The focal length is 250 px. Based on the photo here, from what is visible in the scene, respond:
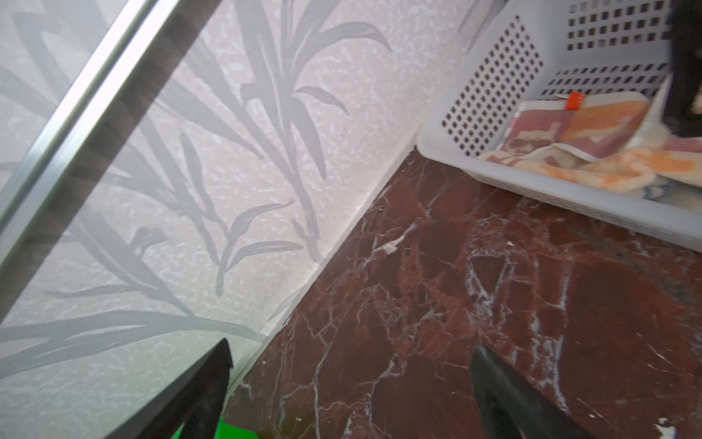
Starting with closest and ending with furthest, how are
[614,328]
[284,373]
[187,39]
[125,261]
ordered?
[614,328]
[187,39]
[125,261]
[284,373]

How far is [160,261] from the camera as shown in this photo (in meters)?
0.390

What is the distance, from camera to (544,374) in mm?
223

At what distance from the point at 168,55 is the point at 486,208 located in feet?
1.456

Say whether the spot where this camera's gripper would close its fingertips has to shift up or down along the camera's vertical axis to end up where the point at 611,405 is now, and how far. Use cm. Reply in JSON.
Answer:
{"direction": "down", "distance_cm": 8.5}

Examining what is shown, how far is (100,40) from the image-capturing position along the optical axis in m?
0.277

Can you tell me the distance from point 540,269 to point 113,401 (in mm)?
695

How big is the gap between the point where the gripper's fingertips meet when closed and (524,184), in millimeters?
197

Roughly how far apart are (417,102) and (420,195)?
0.659ft

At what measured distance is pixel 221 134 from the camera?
36.4 centimetres

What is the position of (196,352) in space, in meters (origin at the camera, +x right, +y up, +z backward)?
(-0.298, -0.244, -0.479)

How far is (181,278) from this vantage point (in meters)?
0.415

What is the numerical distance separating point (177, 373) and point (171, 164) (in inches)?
15.04

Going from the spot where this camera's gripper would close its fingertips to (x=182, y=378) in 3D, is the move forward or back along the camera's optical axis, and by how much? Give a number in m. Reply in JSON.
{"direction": "back", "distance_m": 0.019}

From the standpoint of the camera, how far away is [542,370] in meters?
0.224

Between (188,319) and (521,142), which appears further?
(188,319)

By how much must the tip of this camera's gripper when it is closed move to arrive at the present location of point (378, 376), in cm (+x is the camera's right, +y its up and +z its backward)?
(3.8, -14.2, -22.8)

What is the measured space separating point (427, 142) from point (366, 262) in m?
0.205

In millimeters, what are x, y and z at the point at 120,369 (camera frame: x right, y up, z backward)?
(-394, -242, -423)

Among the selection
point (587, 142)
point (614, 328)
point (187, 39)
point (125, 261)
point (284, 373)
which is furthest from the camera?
point (284, 373)

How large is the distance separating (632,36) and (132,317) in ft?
2.519

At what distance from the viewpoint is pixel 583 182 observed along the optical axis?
20.7 cm

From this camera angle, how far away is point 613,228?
0.773 ft

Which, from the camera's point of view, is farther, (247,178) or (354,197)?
(354,197)

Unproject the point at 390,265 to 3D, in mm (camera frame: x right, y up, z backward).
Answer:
(64, -68, -387)

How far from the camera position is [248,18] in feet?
1.077

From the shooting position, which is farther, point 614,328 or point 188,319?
point 188,319
